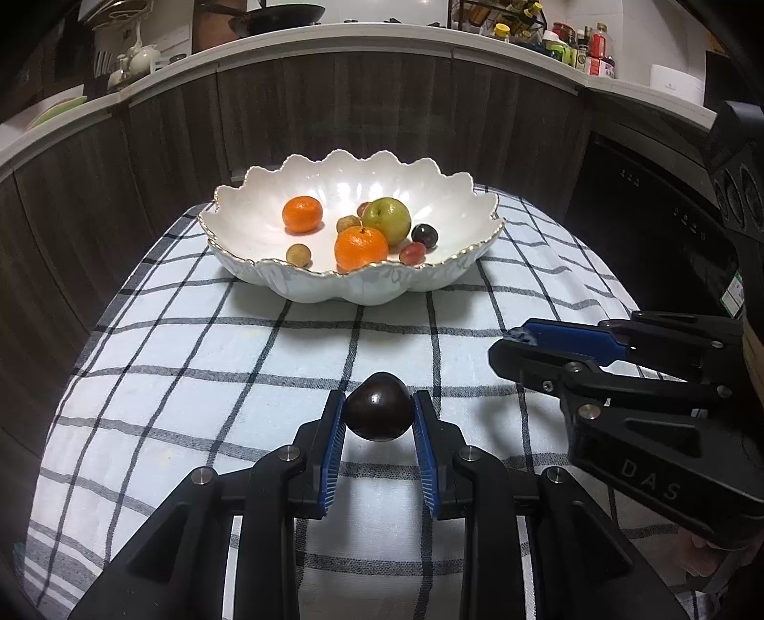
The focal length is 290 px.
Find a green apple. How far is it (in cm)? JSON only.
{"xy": [388, 216], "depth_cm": 25.6}
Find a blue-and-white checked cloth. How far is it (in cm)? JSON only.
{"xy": [197, 366], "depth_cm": 18.6}
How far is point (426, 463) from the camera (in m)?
0.084
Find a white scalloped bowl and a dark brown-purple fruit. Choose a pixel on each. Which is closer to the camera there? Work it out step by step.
White scalloped bowl: pixel (245, 231), depth ≈ 27.0 cm
Dark brown-purple fruit: pixel (377, 409), depth ≈ 10.5 cm
Compare the depths: 10.5 < 27.0
Closer to the camera: dark brown-purple fruit
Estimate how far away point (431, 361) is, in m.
0.201
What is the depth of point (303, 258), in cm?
25.1
